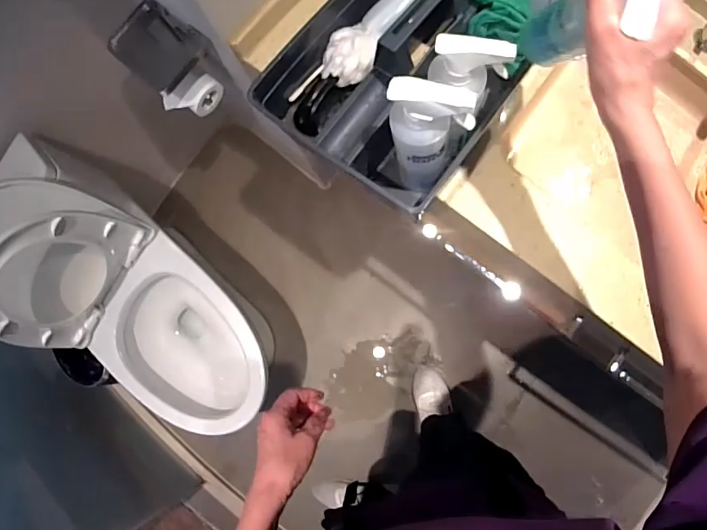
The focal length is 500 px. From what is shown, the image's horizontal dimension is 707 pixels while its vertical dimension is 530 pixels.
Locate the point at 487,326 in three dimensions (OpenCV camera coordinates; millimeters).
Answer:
(380, 180, 1387)

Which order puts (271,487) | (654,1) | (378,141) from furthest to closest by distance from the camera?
(378,141), (271,487), (654,1)

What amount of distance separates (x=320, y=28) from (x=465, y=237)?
0.359 meters

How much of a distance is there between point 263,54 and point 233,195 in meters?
0.835

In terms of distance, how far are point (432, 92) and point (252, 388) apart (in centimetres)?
82.1

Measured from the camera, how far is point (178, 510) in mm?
1468

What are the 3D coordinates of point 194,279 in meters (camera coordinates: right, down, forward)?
(-0.371, 0.038, 1.127)

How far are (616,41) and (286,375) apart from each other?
4.233ft

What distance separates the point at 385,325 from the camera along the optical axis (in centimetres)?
142.5

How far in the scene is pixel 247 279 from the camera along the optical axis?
1476 mm

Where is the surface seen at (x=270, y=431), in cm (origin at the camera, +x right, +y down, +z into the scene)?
(-9.4, 18.4, 52.8)

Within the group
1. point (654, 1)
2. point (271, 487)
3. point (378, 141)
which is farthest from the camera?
point (378, 141)

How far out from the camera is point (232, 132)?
1554 millimetres

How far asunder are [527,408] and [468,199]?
898 mm

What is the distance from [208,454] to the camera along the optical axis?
1.527 metres

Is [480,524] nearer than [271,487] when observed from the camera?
Yes

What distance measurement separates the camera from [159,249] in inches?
45.12

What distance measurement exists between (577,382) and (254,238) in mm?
1037

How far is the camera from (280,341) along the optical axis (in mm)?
1432

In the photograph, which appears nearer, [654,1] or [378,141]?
[654,1]

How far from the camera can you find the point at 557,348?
135.2 cm

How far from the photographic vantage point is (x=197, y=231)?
1.545 m

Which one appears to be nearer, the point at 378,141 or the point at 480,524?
the point at 480,524
